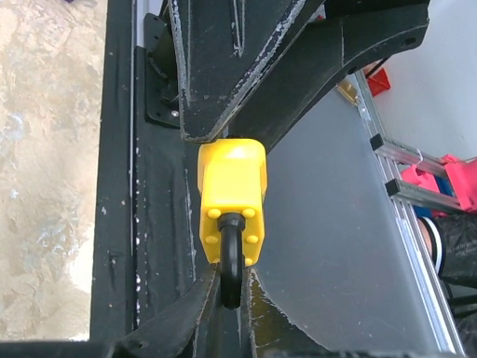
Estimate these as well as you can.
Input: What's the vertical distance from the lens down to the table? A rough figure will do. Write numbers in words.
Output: fourteen inches
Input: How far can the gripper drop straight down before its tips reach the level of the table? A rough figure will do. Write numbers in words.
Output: nine inches
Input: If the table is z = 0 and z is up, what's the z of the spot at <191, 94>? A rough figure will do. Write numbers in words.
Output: ten inches
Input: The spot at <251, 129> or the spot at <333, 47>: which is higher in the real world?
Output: the spot at <333, 47>
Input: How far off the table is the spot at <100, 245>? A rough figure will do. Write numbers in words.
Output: zero inches
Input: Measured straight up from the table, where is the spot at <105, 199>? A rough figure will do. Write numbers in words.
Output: zero inches
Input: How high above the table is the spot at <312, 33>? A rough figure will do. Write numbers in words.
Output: eleven inches
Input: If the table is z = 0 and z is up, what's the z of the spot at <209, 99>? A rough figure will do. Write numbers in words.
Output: ten inches
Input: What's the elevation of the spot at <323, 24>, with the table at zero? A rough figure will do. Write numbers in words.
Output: eleven inches
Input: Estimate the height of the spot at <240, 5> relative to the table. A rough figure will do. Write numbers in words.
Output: eleven inches
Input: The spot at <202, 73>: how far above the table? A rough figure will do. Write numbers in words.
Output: ten inches
